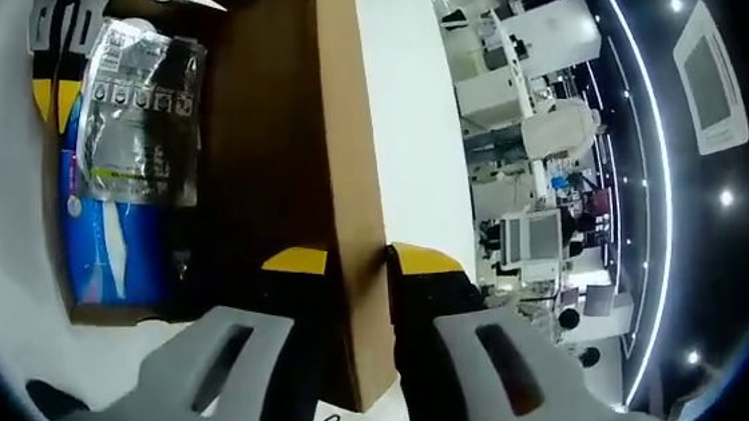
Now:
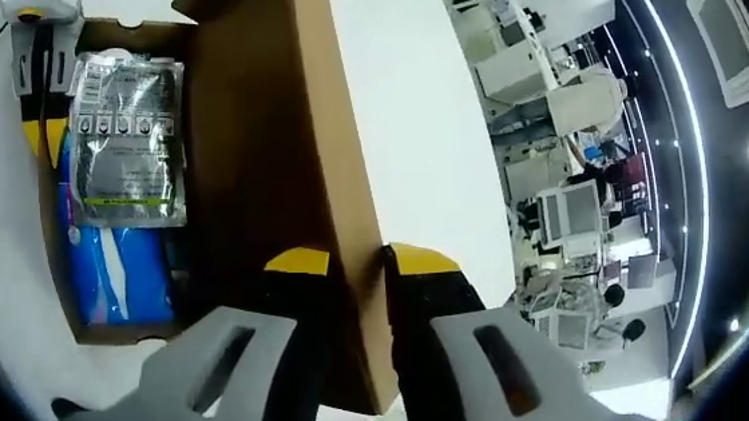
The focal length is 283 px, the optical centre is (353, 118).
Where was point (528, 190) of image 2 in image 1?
[493, 211]
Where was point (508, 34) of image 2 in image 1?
[492, 58]
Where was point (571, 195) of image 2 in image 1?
[535, 221]
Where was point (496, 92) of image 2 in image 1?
[472, 113]
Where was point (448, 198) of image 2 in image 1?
[424, 207]
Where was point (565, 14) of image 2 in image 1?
[550, 45]
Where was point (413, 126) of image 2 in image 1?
[399, 135]
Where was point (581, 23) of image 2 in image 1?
[565, 56]
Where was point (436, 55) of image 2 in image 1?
[426, 71]
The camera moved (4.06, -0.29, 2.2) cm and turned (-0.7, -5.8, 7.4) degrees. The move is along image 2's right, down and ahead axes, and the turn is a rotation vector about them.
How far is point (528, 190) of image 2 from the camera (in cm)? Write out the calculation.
In image 1: (493, 211)
Lens distortion: too large to triangulate
Depth by eye ≈ 242.3 cm
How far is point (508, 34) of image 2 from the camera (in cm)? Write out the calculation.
In image 1: (492, 58)
Lens distortion: too large to triangulate
Depth by eye ≈ 406.3 cm
